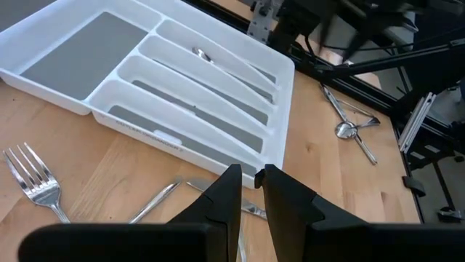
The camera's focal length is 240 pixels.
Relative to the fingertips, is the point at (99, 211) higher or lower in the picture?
In the picture, the point at (99, 211) appears lower than the fingertips.
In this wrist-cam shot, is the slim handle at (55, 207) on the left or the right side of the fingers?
Going by the photo, left.
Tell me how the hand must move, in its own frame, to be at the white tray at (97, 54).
In the end effector's own frame, reaching the white tray at (97, 54) takes a move of 22.5 cm to the left, 4.6 cm up and 28.9 cm forward.
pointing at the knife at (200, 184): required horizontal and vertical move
Roughly 5.6 cm to the left and 12.0 cm down.
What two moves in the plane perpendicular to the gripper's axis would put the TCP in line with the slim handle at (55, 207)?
The in-plane displacement from the gripper axis to the slim handle at (55, 207) amounts to 19.8 cm to the left and 10.1 cm down.
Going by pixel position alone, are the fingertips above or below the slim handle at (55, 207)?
In the photo, the fingertips are above the slim handle at (55, 207).
